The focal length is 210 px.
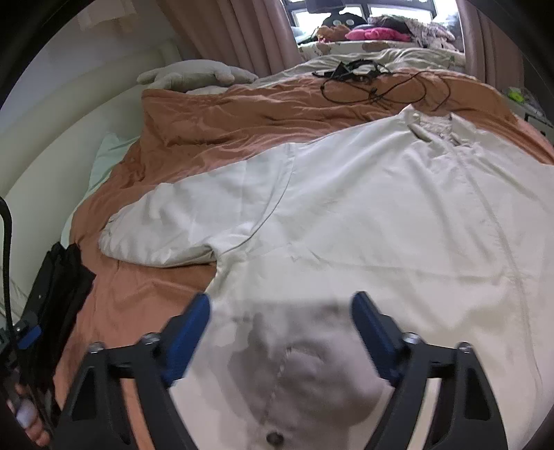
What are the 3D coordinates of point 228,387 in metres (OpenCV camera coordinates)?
(-0.047, 0.135, 0.154)

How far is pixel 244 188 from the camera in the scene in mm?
352

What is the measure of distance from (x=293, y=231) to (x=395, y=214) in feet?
0.412

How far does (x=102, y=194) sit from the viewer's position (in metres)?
0.511

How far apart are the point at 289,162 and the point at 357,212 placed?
0.583ft

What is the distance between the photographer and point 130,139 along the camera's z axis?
0.726 m

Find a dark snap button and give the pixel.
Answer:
(274,438)

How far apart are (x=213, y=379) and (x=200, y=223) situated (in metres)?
0.231

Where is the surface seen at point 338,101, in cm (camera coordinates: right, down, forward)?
(14.9, -34.7, 44.8)

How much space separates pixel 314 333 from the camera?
0.535 feet

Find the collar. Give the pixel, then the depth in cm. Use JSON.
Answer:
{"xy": [419, 127], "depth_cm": 30.9}

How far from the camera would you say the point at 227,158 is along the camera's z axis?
0.452 meters

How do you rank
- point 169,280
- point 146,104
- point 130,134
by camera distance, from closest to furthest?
1. point 169,280
2. point 146,104
3. point 130,134

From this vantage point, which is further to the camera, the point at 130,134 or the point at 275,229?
the point at 130,134

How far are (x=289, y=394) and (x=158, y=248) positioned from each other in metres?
0.285

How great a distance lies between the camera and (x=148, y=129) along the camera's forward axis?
22.72 inches

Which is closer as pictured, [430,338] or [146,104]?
[430,338]

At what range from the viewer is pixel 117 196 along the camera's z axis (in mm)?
490

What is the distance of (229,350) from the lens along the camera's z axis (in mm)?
179
